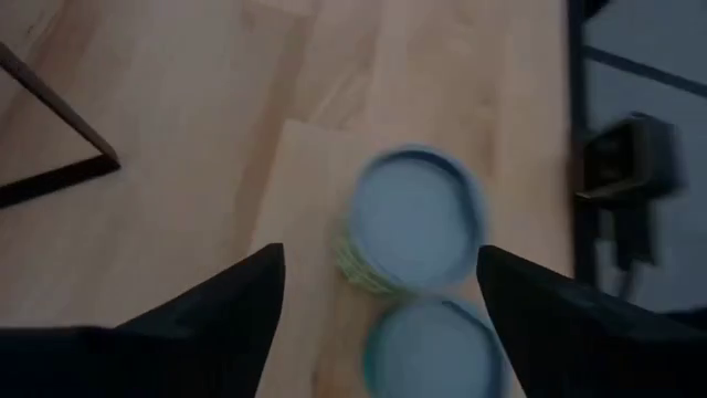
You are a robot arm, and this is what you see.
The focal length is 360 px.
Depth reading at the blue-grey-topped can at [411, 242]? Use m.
The estimated depth of the blue-grey-topped can at [411, 242] from the camera is 0.149 meters.

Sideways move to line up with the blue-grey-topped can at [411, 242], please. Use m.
The horizontal offset in the image from the tool tip to the blue-grey-topped can at [411, 242] is 0.013 meters to the right.

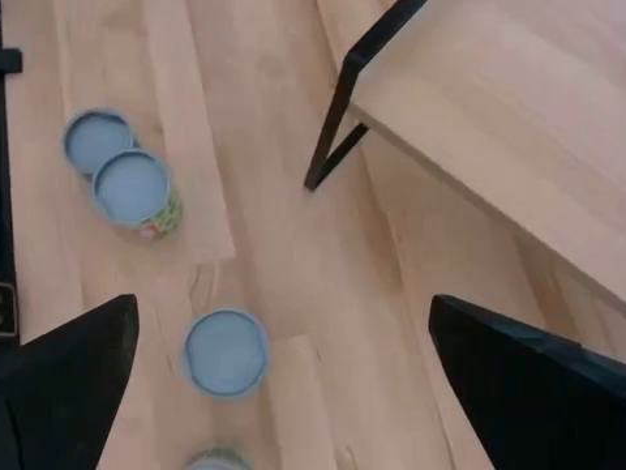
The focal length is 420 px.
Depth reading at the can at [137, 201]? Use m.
The estimated depth of the can at [137, 201] from the camera is 0.343 meters.

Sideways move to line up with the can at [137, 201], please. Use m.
The horizontal offset in the image from the tool tip to the can at [137, 201] is 0.104 meters to the left.

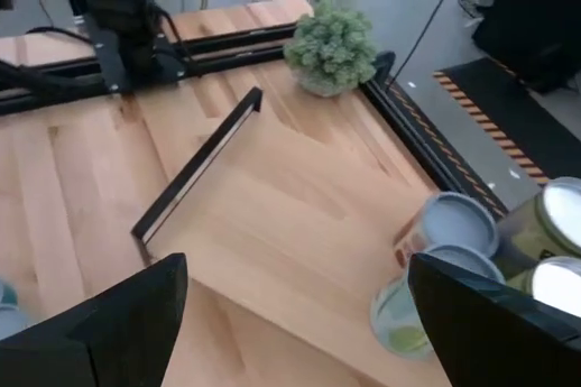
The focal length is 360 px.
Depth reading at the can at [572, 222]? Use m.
The estimated depth of the can at [572, 222] from the camera is 0.261 meters.

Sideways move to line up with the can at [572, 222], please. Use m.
The horizontal offset in the image from the tool tip to the can at [572, 222] is 0.209 meters to the right.

